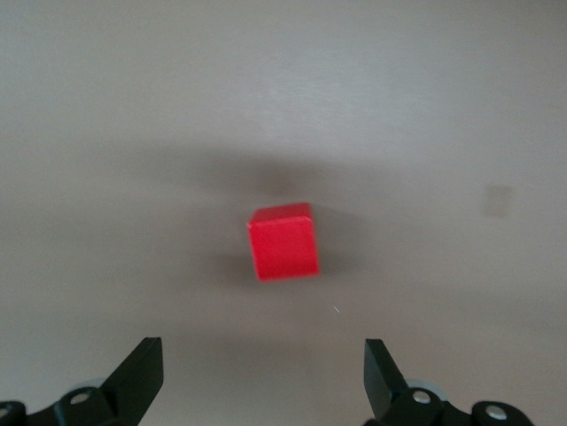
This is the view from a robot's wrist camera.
claw tip to the deep red matte cube distance: 10 centimetres
